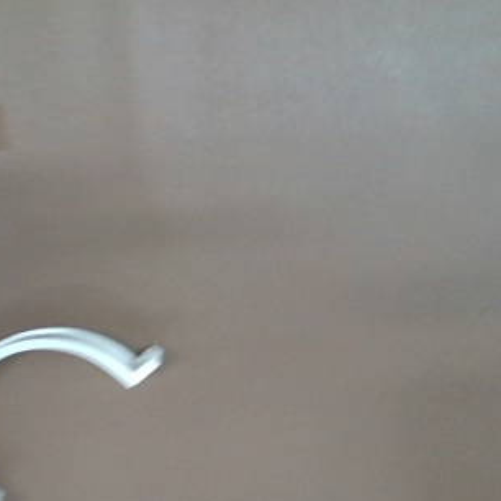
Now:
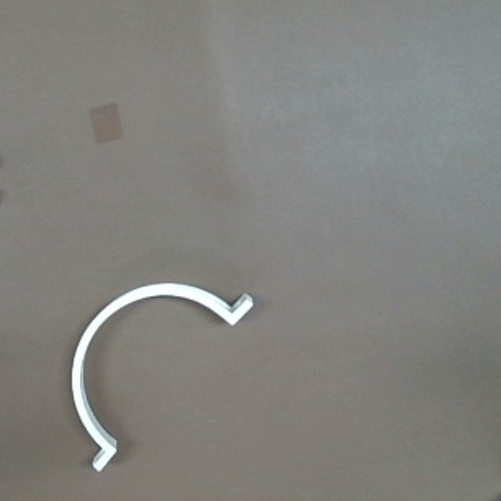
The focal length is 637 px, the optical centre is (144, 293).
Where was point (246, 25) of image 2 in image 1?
[173, 11]
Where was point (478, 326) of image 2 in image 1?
[424, 395]
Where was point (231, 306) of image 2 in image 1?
[137, 360]
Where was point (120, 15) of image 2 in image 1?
out of view
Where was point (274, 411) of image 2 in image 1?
[181, 476]
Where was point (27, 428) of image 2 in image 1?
out of view
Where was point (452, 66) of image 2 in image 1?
[430, 83]
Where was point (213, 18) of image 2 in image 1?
out of view
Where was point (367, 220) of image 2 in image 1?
[307, 267]
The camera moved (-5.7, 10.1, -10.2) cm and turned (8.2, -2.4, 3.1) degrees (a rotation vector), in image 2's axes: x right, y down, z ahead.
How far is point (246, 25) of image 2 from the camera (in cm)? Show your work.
In image 1: (173, 11)
Lens distortion: small
Without the rotation = (173, 11) rotated by (-8.2, 2.4, -3.1) degrees = (186, 112)
Shift in y = 112 - 25 = 87 px
Pixels from centre = 112 - 293 = -181 px
Depth = (focal length * move down - pixels from centre * move ahead) / shift = (637 * 10.1 - (-181) * (-10.2)) / 87 = (6433.7 - 1846.2) / 87 = 4587.5 / 87 = 52.7 cm
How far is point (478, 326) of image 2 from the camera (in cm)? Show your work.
In image 1: (424, 395)
Lens distortion: small
Without the rotation = (424, 395) rotated by (-8.2, 2.4, -3.1) degrees = (474, 477)
Shift in y = 477 - 326 = 151 px
Pixels from centre = 477 - 293 = 184 px
Depth = (focal length * move down - pixels from centre * move ahead) / shift = (637 * 10.1 - 184 * (-10.2)) / 151 = (6433.7 - (-1876.8)) / 151 = 8310.5 / 151 = 55.0 cm
